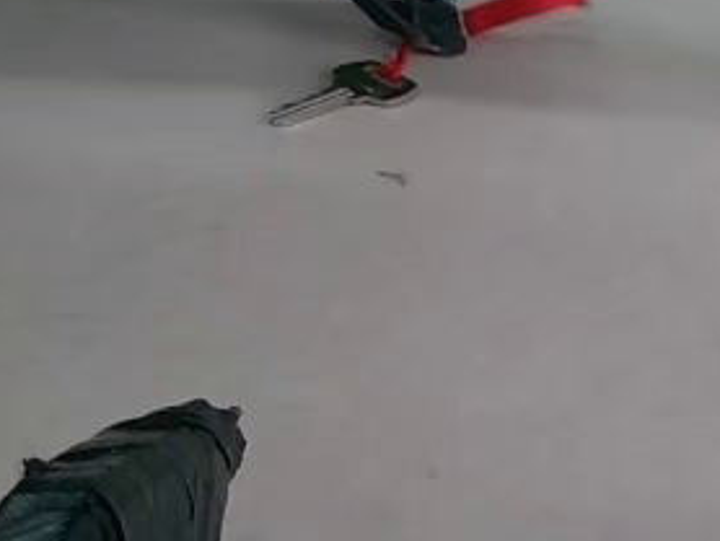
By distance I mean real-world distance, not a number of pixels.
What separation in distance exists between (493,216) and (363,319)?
5.6cm

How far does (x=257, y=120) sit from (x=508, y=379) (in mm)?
112

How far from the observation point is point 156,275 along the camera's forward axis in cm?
22.9

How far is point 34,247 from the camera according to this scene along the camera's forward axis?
23.2cm

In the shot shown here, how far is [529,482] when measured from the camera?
0.623 feet

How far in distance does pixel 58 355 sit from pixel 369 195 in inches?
3.58

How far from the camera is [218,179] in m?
0.261

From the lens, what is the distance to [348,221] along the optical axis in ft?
0.827

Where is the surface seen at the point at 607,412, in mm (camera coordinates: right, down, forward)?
(51, 30, 207)

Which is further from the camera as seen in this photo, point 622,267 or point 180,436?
point 622,267

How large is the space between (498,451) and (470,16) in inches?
7.38

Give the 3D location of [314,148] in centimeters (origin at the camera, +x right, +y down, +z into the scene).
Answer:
(-1.1, -3.2, 27.6)

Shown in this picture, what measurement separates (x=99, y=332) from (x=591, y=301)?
11.0 cm

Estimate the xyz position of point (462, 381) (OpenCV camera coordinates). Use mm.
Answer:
(21, 23, 211)

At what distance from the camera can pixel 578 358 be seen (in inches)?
8.69

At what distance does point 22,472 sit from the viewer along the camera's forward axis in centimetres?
17.8

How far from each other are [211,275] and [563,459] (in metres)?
0.087

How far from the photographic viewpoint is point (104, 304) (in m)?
0.219

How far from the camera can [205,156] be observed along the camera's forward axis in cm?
26.8
